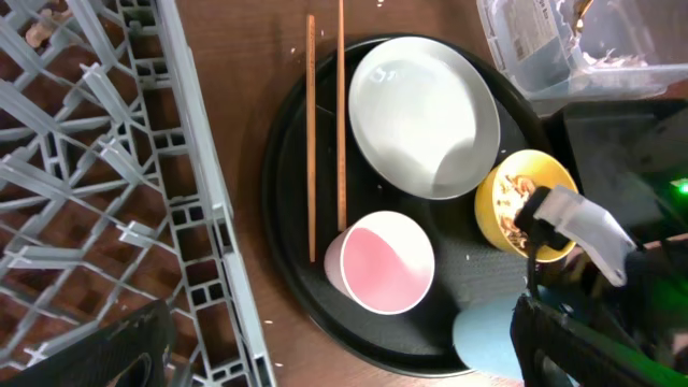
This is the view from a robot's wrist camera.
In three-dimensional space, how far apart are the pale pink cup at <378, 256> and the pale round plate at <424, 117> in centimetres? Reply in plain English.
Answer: Around 17.6 centimetres.
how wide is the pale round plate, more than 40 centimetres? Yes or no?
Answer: No.
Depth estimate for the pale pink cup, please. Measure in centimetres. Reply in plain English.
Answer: The depth is 31.7 centimetres.
